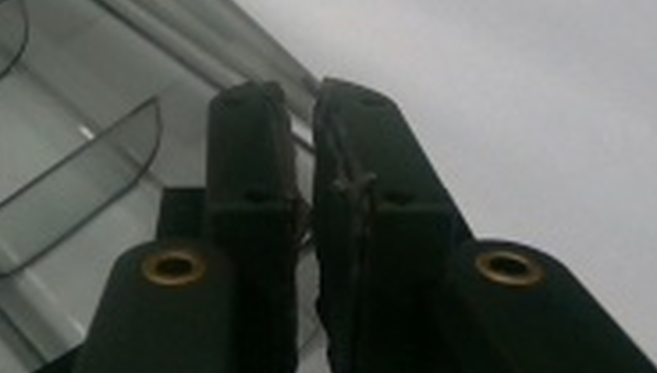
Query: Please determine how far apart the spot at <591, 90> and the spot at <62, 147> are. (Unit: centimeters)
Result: Approximately 15.1 centimeters
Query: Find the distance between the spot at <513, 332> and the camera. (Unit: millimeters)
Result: Approximately 65 millimeters
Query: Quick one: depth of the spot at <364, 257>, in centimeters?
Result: Approximately 7.7 centimeters
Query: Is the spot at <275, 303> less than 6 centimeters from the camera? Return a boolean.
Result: False
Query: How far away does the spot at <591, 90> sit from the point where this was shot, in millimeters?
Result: Approximately 233 millimeters
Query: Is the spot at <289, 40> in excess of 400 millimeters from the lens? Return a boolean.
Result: False
